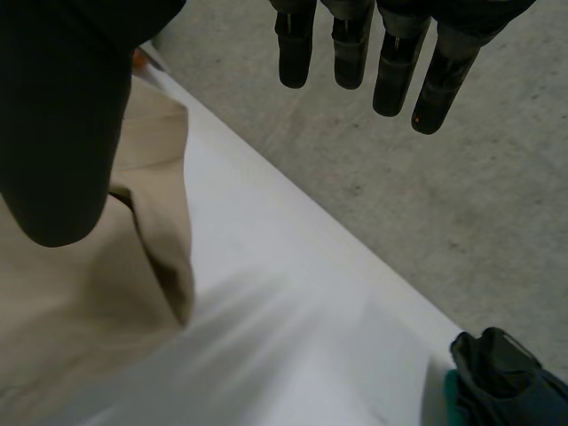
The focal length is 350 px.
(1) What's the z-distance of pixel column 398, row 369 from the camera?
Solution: About 385 millimeters from the camera.
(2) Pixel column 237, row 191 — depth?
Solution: Estimated at 518 millimeters.
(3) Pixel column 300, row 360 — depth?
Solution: I'd estimate 304 millimeters.
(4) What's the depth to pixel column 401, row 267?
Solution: Somewhere near 665 millimeters.
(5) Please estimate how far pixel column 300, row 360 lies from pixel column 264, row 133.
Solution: Roughly 542 millimeters.
